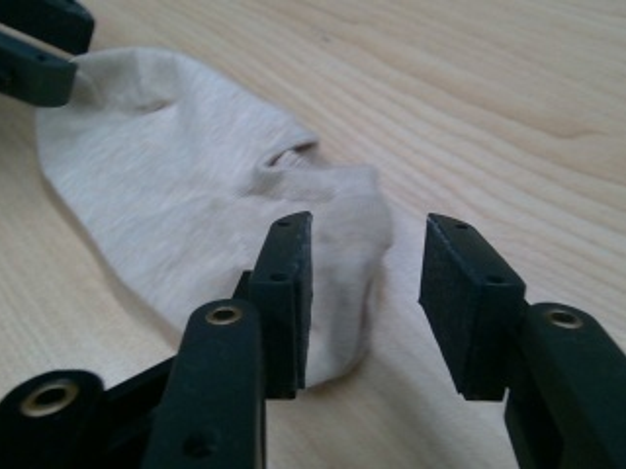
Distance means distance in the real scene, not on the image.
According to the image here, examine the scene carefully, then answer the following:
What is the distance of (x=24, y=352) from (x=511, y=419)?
15.1 centimetres

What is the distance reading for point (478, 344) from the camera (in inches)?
2.90

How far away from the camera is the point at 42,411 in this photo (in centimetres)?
5.4

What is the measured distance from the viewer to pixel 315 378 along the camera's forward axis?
4.75 inches

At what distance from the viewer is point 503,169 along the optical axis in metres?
0.164

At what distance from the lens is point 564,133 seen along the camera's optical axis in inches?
6.70

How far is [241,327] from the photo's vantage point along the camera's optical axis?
0.217ft

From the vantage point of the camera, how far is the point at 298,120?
0.193 meters

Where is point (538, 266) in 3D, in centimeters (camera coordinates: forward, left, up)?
(13.9, -7.6, -1.1)

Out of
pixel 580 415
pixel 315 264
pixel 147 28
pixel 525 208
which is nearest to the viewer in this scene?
pixel 580 415

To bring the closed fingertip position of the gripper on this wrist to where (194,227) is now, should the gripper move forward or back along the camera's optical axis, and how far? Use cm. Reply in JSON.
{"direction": "forward", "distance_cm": 4.3}

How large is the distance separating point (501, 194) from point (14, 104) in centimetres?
24.1

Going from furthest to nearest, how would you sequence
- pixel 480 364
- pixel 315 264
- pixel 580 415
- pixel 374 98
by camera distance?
pixel 374 98, pixel 315 264, pixel 480 364, pixel 580 415

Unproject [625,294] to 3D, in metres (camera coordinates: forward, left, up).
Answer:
(0.131, -0.100, -0.019)

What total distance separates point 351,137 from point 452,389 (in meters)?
0.109

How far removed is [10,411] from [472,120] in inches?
7.08

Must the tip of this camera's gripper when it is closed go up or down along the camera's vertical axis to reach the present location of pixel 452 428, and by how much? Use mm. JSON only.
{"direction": "down", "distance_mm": 48}

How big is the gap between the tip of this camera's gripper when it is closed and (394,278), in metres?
0.031

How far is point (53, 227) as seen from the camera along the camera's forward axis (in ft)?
0.576

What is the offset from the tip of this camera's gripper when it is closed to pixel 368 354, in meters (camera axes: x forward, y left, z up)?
(0.015, -0.002, -0.029)

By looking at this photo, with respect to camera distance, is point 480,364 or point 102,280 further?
point 102,280

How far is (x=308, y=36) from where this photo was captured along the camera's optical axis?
0.752 feet

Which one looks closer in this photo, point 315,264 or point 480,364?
point 480,364

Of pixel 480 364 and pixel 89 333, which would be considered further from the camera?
pixel 89 333

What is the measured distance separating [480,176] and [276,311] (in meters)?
0.121

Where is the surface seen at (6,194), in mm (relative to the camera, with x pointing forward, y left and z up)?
(190, 132, 17)
